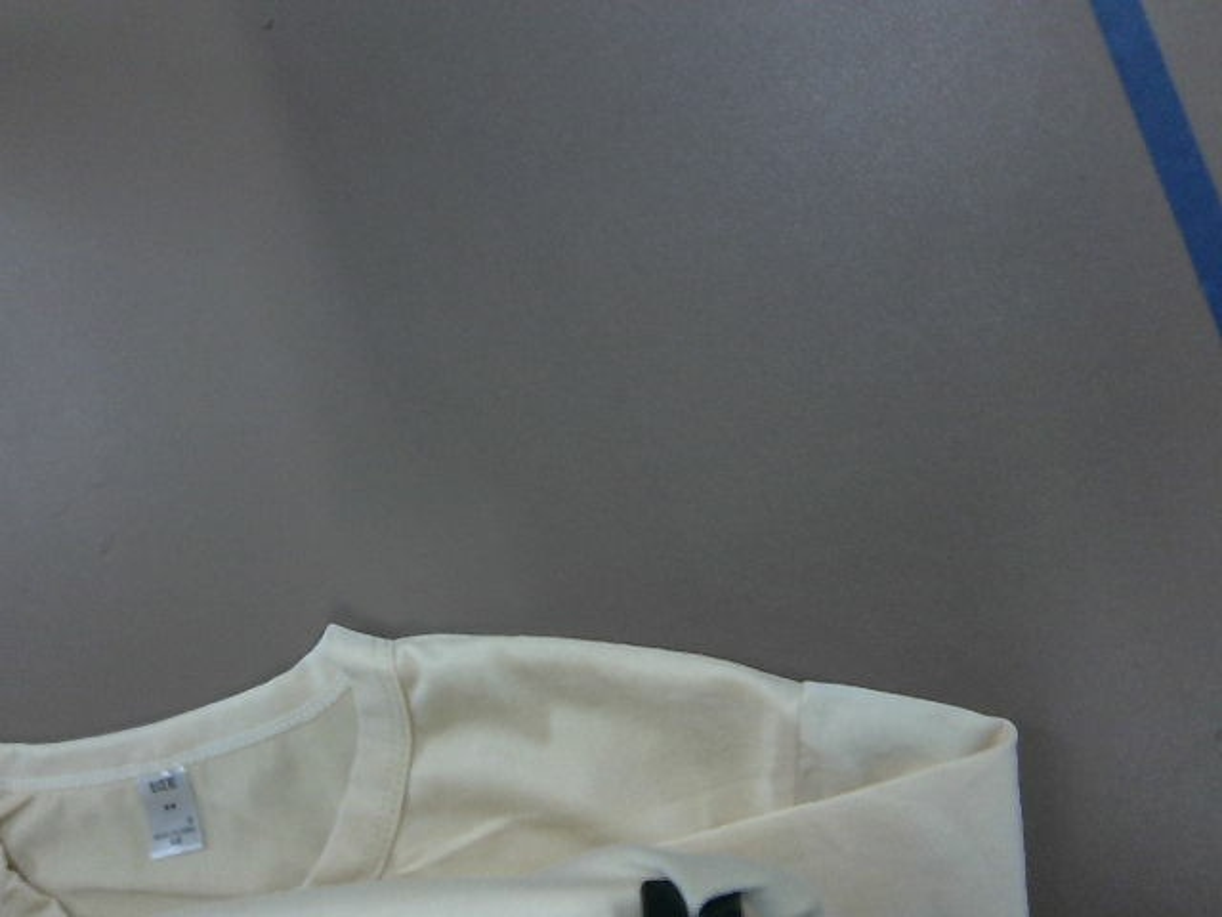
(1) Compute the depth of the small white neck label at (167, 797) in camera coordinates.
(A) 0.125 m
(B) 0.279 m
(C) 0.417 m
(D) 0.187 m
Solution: (B) 0.279 m
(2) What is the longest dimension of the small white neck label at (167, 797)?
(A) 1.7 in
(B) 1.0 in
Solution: (B) 1.0 in
